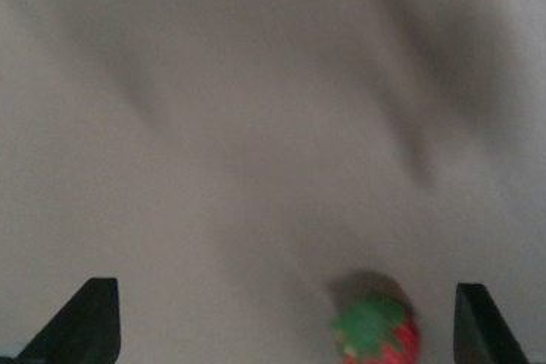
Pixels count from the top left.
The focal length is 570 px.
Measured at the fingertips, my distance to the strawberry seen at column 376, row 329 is 54 mm.
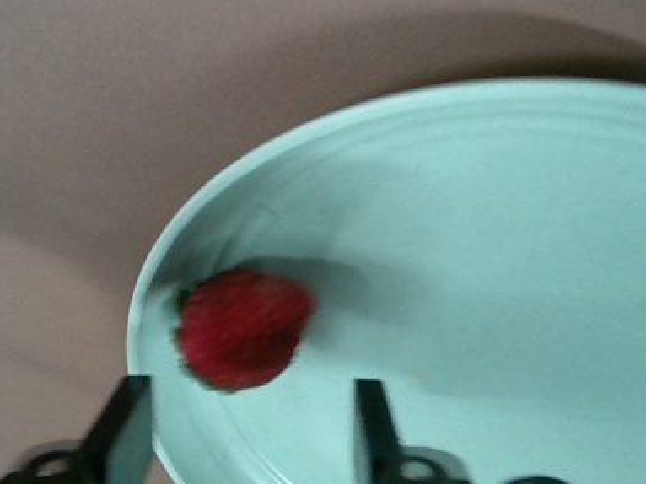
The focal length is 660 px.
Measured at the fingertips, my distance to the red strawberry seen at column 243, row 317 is 33 mm.
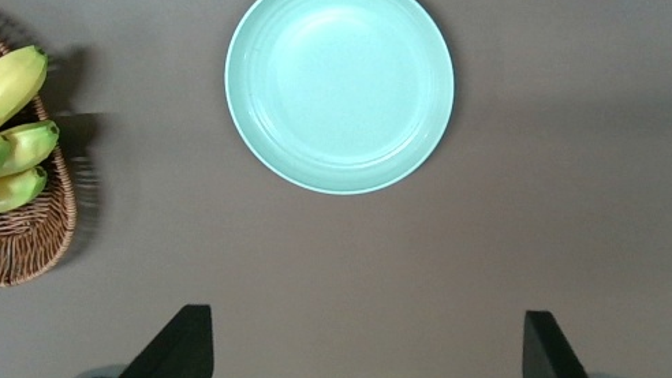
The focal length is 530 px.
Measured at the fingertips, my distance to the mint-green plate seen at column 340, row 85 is 337 mm.
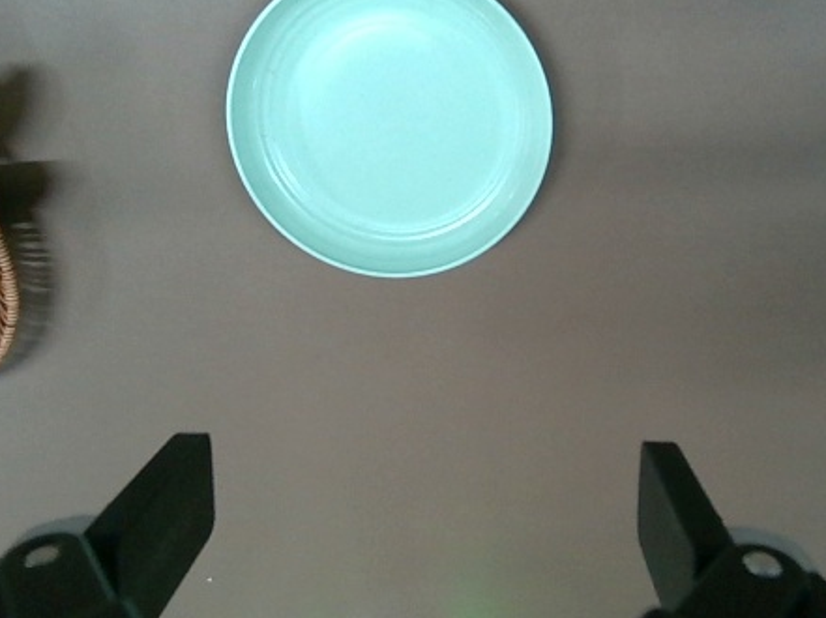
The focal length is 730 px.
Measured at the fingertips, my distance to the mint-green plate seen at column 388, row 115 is 324 mm.
